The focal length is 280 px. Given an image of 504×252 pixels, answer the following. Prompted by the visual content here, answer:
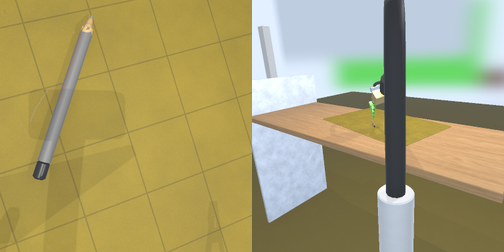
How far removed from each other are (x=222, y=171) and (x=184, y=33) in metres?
0.096

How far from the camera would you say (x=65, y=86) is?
162 mm

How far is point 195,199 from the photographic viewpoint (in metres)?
0.180

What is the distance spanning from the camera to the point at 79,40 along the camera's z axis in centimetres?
16.5

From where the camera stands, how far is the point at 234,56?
0.621 ft

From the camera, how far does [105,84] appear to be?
173mm

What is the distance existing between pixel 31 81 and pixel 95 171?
0.211 ft

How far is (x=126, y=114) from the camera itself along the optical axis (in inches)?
6.88

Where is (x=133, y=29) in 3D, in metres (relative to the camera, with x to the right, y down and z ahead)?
(0.005, -0.061, 0.178)

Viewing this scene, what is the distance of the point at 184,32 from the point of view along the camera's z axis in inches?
7.23

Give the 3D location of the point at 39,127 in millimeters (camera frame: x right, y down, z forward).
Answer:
(-51, 1, 166)

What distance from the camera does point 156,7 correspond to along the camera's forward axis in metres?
0.181

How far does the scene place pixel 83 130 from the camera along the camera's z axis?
0.558ft

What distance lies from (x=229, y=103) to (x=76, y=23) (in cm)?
11.2

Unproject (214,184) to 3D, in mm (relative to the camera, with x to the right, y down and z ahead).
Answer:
(59, 39, 183)
